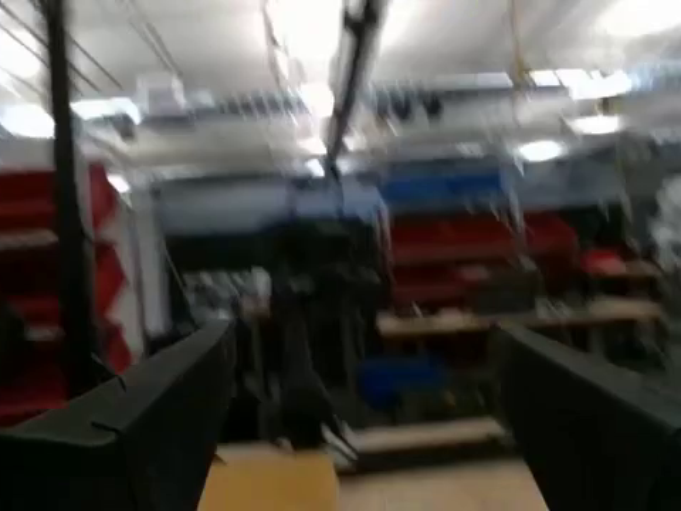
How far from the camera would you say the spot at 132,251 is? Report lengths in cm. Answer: 216.8cm.
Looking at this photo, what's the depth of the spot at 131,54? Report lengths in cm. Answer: Somewhere near 352.6cm.
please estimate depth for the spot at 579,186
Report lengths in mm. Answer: Depth: 4692mm.
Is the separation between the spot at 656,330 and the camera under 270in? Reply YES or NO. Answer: YES.
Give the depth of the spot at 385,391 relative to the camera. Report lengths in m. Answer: Depth: 2.707m.
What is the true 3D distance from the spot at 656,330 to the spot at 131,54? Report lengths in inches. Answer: The distance is about 189.9in.
